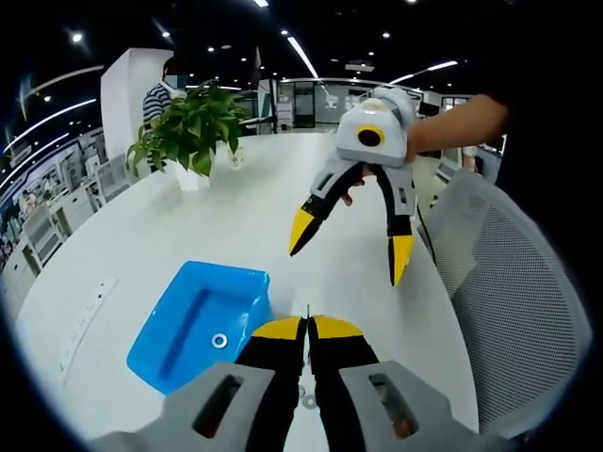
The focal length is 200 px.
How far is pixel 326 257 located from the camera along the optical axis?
31.3 cm

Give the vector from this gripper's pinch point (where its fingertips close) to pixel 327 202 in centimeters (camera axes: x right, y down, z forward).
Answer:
(2.0, -8.5, 10.0)

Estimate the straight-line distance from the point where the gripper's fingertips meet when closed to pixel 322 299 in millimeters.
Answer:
136

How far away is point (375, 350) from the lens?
0.180m

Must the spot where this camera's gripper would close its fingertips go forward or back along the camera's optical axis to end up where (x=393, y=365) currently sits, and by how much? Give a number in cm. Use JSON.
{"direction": "back", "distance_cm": 6.3}

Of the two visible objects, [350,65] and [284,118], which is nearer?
[350,65]

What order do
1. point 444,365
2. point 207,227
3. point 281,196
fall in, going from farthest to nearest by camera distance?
point 281,196 > point 207,227 > point 444,365

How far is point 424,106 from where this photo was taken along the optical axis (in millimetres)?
3689

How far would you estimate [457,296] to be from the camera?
23.6 centimetres

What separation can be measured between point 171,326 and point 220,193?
0.430 metres

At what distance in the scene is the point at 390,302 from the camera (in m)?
0.233

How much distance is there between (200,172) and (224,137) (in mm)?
119

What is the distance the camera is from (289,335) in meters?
0.085

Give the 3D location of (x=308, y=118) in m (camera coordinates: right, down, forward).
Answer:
(0.089, -3.452, 5.666)

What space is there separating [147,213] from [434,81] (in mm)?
6790

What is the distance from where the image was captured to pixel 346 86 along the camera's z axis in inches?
195.00

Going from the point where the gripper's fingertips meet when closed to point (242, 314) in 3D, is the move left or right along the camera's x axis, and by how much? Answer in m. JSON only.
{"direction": "left", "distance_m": 0.082}

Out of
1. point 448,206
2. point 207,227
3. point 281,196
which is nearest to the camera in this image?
point 448,206

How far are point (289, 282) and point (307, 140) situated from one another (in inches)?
44.67

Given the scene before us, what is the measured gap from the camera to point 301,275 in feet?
0.925

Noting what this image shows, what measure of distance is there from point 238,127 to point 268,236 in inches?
14.39

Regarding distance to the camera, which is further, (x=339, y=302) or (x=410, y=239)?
(x=339, y=302)

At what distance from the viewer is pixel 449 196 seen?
30.4cm

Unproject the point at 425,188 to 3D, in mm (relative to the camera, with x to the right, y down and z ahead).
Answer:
(1789, -569, 2558)

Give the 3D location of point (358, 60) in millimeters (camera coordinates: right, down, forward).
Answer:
(1399, -4410, 3774)

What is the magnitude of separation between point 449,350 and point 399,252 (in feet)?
0.498
